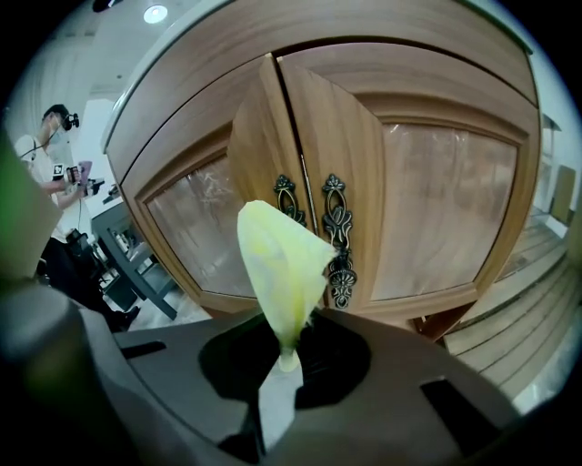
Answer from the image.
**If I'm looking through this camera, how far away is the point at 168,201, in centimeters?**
~12.4 centimeters.

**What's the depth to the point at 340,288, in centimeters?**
~12.6 centimeters.

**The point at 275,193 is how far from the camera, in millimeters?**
~90 millimeters.

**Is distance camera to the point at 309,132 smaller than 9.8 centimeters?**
Yep.

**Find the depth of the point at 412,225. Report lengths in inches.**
~3.2 inches.

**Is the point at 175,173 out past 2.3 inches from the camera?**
Yep.

